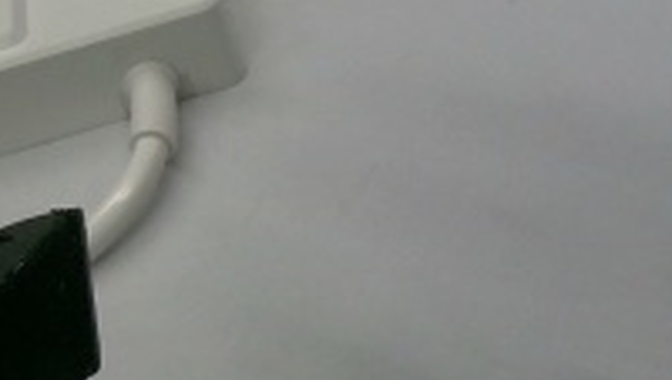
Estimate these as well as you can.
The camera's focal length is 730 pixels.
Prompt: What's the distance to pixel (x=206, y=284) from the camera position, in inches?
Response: Close to 5.7 in.

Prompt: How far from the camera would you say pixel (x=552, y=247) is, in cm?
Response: About 14.1 cm from the camera.

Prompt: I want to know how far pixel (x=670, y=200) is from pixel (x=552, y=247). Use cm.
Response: Close to 2.6 cm.

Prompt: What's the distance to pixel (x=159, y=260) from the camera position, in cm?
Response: About 15.1 cm from the camera.

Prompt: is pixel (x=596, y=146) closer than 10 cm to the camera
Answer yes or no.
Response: No

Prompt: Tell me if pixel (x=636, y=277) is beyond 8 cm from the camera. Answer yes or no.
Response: Yes

